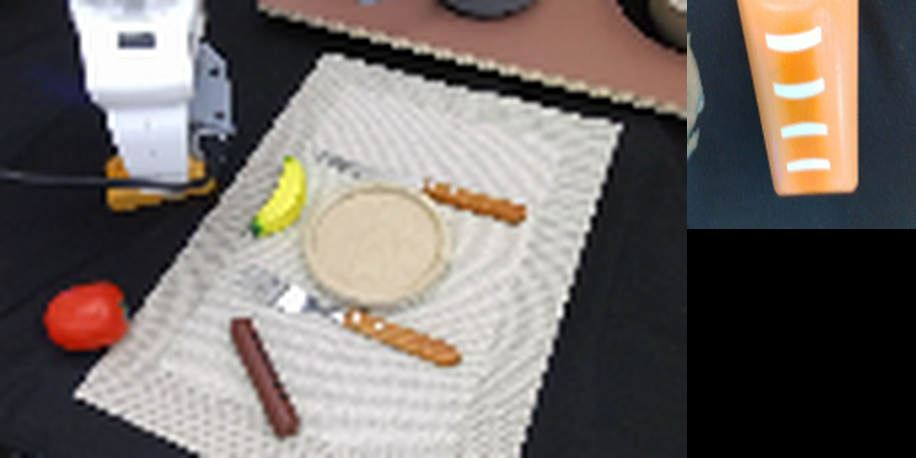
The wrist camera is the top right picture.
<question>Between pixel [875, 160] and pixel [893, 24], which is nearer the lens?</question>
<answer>pixel [893, 24]</answer>
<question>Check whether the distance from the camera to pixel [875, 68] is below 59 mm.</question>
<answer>no</answer>
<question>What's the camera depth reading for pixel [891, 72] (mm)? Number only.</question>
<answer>97</answer>
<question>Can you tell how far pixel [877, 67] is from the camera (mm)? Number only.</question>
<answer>96</answer>
